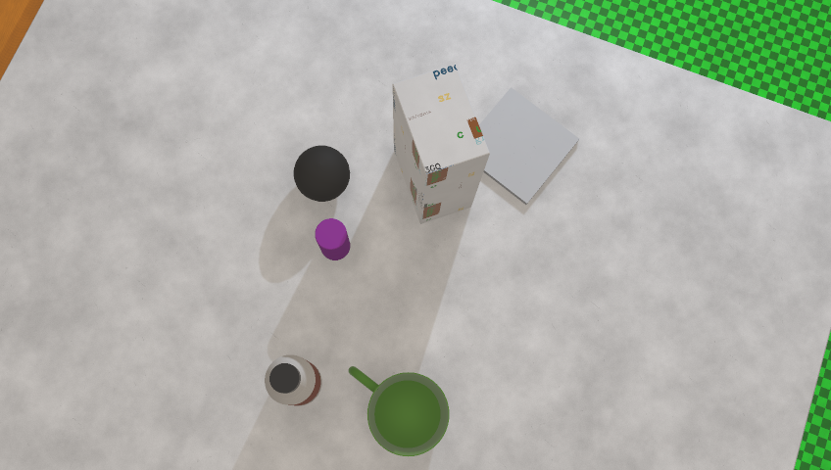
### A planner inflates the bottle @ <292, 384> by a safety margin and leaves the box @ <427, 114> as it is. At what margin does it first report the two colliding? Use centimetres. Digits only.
21.0

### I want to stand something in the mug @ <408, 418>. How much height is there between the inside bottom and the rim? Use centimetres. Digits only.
7.8

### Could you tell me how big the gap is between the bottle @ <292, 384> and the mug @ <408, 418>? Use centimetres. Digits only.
3.4

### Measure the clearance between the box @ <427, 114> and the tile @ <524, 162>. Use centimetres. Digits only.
0.9

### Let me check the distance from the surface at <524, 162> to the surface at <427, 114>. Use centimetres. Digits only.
23.6

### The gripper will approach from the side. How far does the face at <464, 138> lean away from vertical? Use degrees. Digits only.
90

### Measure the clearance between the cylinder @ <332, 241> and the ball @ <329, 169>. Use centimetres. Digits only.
3.1

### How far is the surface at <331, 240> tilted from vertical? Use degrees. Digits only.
90

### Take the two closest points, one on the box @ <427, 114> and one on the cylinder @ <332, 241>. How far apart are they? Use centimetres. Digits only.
8.8

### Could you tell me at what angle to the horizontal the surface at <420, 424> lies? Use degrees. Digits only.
0

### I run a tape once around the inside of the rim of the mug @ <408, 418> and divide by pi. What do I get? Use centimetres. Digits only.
8.4

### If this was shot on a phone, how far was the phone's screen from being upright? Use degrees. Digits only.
77

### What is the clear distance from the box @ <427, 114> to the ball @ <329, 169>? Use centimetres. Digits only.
6.0

